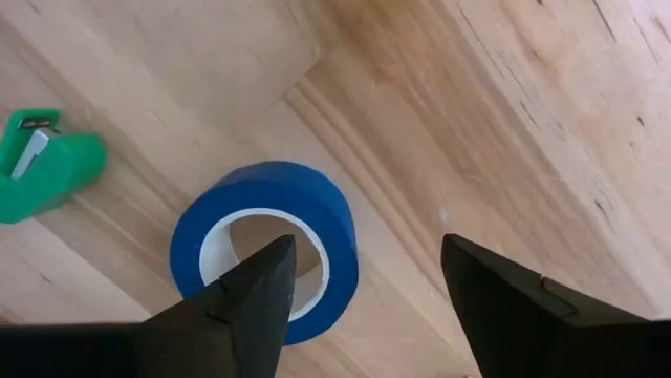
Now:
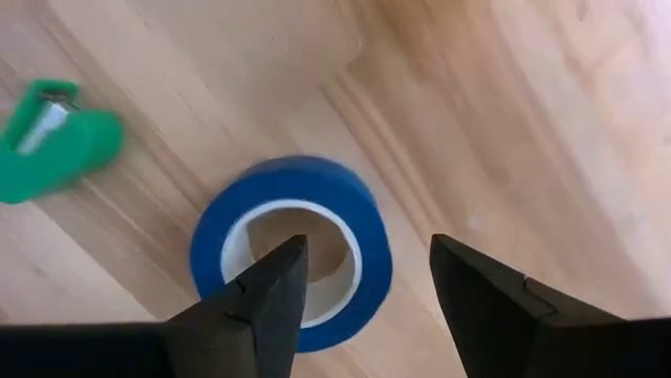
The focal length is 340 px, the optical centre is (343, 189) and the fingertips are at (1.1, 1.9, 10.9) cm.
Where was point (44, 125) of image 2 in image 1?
[28, 151]
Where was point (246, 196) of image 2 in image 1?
[220, 204]
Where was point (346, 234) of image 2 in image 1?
[312, 238]
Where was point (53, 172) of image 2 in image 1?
[43, 193]
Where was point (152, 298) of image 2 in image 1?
[148, 298]
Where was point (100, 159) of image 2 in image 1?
[85, 177]
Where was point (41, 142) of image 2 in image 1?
[29, 167]
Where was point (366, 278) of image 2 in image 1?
[334, 277]
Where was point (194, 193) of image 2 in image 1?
[177, 203]
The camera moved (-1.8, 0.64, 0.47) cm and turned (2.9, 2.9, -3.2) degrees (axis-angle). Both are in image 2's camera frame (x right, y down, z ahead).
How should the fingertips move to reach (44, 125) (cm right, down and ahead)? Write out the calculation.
In image 1: (28, 151)
Lens distortion: small
With the camera's turn undone = (28, 151) rotated by (-2.9, -2.9, 3.2) degrees = (-1, 148)
Parallax in x = -1 - 44 = -45 px
Pixels from centre = -1 - 343 = -344 px
Depth = (focal length * move right - pixels from centre * move ahead) / parallax = (340 * (-1.8) - (-344) * 0.47) / (-45) = (-612 - (-161.68)) / (-45) = -450.32 / (-45) = 10.0 cm
Right of the camera = (x - centre x) * depth / focal length = (44 - 343) * 10.0 / 340 = -8.8 cm
Down from the camera = (y - centre y) * depth / focal length = (125 - 189) * 10.0 / 340 = -1.9 cm
From the fingertips = (right, down, depth) - fingertips = (-8.8, -1.9, 10.0) - (1.1, 1.9, 10.9) = (-9.9, -3.8, -0.9) cm
Would the fingertips close on that exact spot? no
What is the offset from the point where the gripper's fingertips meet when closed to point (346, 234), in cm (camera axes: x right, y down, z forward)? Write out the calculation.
In image 1: (312, 238)
Lens distortion: small
With the camera's turn undone = (312, 238) rotated by (-2.9, -2.9, 3.2) degrees = (291, 254)
Parallax in x = 291 - 346 = -55 px
Pixels from centre = 291 - 343 = -52 px
Depth = (focal length * move right - pixels from centre * move ahead) / parallax = (340 * (-1.8) - (-52) * 0.47) / (-55) = (-612 - (-24.44)) / (-55) = -587.56 / (-55) = 10.7 cm
Right of the camera = (x - centre x) * depth / focal length = (346 - 343) * 10.7 / 340 = 0.1 cm
Down from the camera = (y - centre y) * depth / focal length = (234 - 189) * 10.7 / 340 = 1.4 cm
From the fingertips = (right, down, depth) - fingertips = (0.1, 1.4, 10.7) - (1.1, 1.9, 10.9) = (-1.0, -0.5, -0.2) cm
Would the fingertips close on that exact spot? yes
